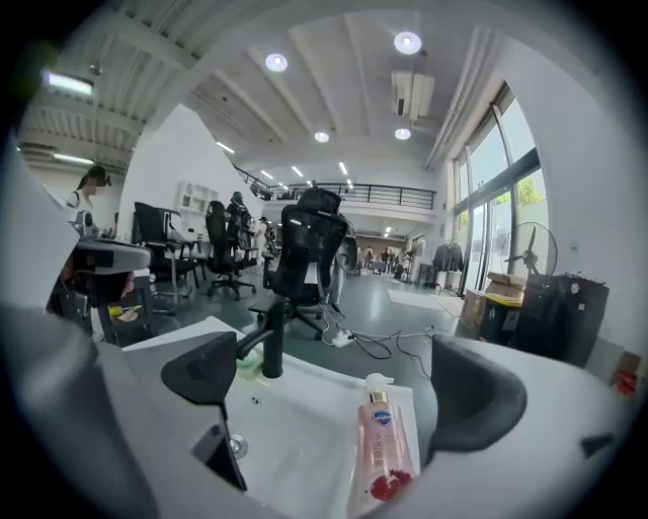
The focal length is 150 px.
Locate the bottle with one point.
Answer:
(382, 446)

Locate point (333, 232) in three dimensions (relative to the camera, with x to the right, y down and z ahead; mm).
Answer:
(43, -237, 1157)

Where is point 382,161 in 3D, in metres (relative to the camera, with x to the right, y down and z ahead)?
(2.475, -4.655, 6.045)

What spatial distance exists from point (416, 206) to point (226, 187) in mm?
7192

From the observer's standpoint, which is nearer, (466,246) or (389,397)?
(389,397)

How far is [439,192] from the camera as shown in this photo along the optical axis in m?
5.058

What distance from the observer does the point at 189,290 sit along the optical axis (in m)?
1.649

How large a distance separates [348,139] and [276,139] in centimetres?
355.0

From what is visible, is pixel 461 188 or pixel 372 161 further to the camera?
pixel 372 161

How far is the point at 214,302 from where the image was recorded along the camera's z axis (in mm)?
1585

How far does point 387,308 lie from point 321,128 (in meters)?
7.615

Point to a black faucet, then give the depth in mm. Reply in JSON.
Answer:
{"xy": [272, 350], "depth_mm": 278}

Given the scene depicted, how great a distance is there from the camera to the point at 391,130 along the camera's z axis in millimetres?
4732

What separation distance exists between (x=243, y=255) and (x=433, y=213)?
6966mm

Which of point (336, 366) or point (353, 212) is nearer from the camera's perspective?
point (336, 366)

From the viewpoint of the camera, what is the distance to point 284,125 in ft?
17.852

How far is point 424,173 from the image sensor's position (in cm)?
564.9

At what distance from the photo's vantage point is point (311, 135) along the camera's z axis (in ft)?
19.933

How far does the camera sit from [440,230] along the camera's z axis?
4904 mm
